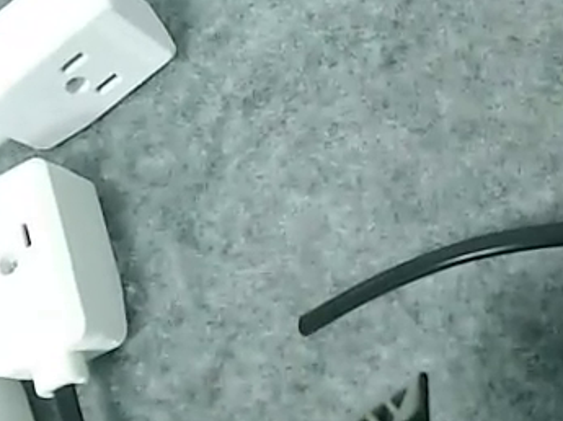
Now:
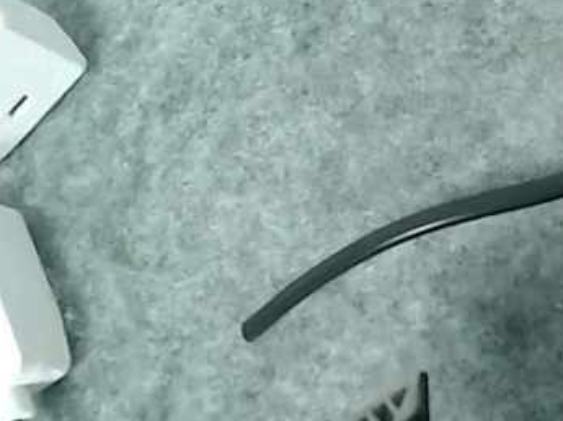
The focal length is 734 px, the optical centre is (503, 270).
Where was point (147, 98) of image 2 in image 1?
[231, 91]
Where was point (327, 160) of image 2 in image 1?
[399, 173]
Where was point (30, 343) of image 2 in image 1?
[93, 311]
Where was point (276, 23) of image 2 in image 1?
[365, 37]
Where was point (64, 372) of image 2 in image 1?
[119, 343]
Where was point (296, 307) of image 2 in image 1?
[355, 309]
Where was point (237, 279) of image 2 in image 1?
[299, 275]
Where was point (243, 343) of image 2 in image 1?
[299, 337]
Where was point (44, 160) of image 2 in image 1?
[122, 137]
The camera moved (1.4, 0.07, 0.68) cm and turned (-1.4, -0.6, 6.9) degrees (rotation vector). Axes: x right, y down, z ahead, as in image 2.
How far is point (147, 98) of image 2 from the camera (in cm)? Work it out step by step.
Match in image 1: (231, 91)
Lens distortion: small
Without the rotation = (231, 91) rotated by (1.4, 0.6, -6.9) degrees = (218, 106)
Shift in x = 218 - 147 = 71 px
Pixels from centre = 218 - 503 = -285 px
Depth = (focal length * move right - pixels from centre * move ahead) / shift = (734 * 1.4 - (-285) * 0.68) / 71 = (1027.6 - (-193.8)) / 71 = 1221.4 / 71 = 17.2 cm
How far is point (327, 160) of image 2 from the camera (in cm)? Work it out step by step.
Match in image 1: (399, 173)
Lens distortion: small
Without the rotation = (399, 173) rotated by (1.4, 0.6, -6.9) degrees = (394, 168)
Shift in x = 394 - 327 = 67 px
Pixels from centre = 394 - 503 = -109 px
Depth = (focal length * move right - pixels from centre * move ahead) / shift = (734 * 1.4 - (-109) * 0.68) / 67 = (1027.6 - (-74.12)) / 67 = 1101.72 / 67 = 16.4 cm
